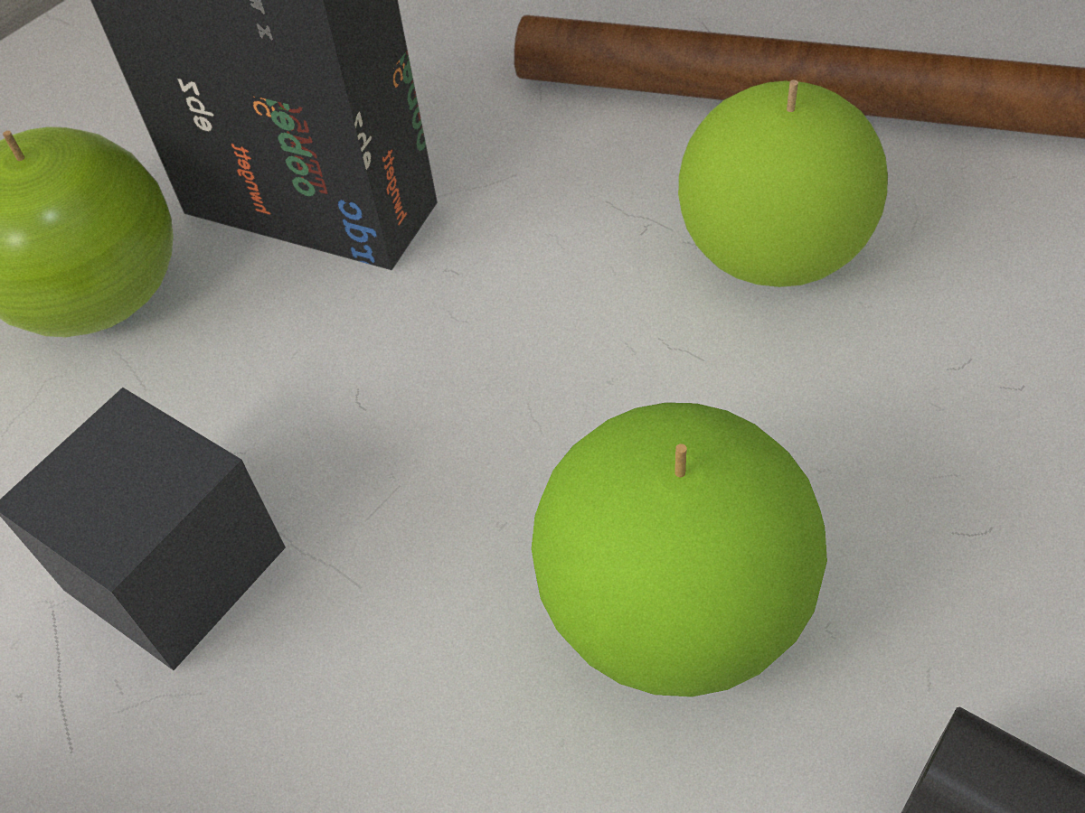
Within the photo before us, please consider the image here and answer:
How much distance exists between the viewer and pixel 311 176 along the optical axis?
39.1cm

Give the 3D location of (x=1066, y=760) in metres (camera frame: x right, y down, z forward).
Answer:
(0.134, 0.090, 0.293)

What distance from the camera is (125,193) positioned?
0.372 metres

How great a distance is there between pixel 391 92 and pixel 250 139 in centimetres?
5.2

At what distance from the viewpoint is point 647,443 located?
27.8 centimetres

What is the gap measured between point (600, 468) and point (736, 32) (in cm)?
27.8

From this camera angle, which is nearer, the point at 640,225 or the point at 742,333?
the point at 742,333

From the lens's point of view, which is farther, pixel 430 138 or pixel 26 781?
pixel 430 138

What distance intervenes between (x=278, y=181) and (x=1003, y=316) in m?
0.251

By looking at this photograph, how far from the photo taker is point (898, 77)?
425 millimetres

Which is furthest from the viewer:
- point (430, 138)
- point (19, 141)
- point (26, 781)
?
point (430, 138)

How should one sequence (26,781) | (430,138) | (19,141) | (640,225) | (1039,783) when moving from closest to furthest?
(1039,783) → (26,781) → (19,141) → (640,225) → (430,138)

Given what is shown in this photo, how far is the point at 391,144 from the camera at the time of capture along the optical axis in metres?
0.388

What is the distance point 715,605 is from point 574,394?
12.6 centimetres

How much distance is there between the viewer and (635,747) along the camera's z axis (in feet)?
0.994

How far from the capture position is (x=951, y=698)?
0.305m

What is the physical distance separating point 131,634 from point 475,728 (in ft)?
0.333

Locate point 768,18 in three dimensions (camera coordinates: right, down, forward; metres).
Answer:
(0.096, -0.166, 0.489)

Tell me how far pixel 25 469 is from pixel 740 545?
24.0 centimetres

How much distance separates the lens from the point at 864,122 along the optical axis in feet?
1.194

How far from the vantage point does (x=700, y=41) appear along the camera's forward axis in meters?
0.442

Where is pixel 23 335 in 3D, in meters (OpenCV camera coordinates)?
(-0.185, -0.025, 0.409)

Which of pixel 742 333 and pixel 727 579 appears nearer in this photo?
pixel 727 579
